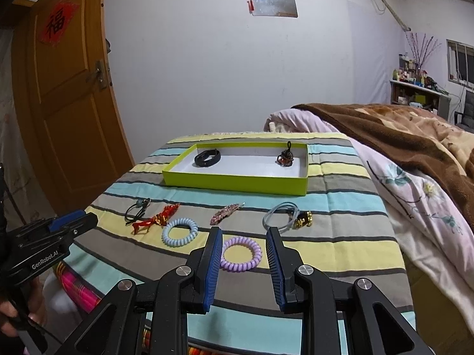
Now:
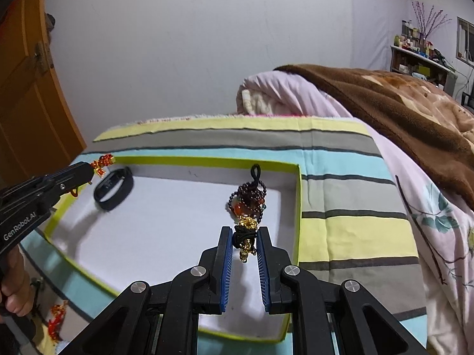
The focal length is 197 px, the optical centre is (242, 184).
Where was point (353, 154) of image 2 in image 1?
[336, 146]
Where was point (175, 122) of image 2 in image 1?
[234, 135]
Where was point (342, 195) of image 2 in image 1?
[328, 158]
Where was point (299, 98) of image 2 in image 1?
[309, 125]
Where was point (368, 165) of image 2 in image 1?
[343, 150]
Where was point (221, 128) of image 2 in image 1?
[264, 138]
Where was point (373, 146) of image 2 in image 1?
[349, 143]
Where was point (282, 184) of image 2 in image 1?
[300, 154]
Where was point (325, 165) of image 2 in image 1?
[320, 150]
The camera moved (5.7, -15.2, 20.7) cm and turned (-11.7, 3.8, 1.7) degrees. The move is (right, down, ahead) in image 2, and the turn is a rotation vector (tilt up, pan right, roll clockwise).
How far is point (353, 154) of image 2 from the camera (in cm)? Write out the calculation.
Same point in image 1: (336, 146)
Lens distortion: too large to triangulate
Estimated depth: about 22.4 cm
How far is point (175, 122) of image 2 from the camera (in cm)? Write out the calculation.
Same point in image 1: (234, 135)
Lens distortion: too large to triangulate
Estimated depth: about 34.6 cm
